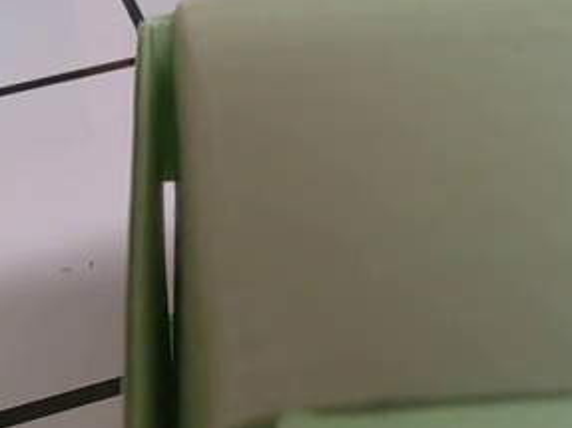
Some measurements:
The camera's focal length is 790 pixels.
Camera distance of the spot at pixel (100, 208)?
approximately 18.3 cm
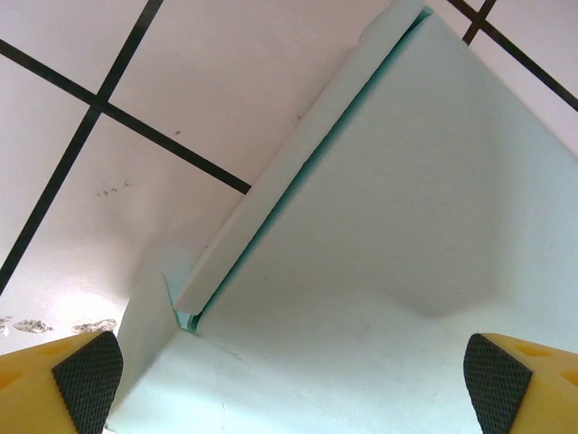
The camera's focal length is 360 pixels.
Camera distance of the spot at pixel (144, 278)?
approximately 12.9 cm
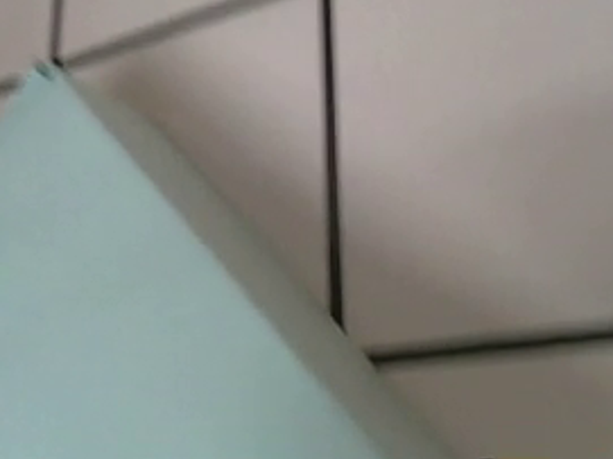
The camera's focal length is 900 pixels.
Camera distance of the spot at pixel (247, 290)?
approximately 17.6 cm
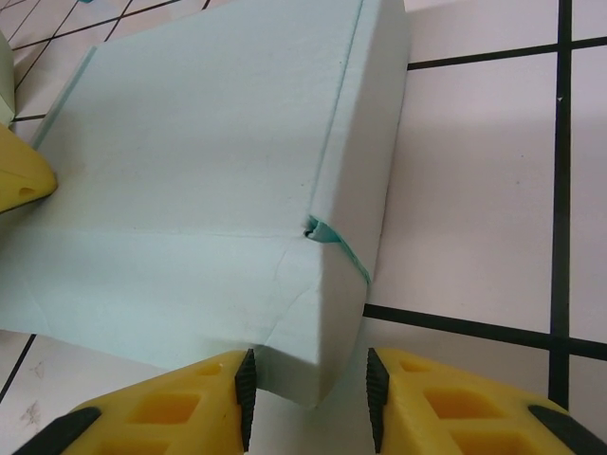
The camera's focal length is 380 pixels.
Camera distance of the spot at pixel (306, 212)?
approximately 8.7 cm
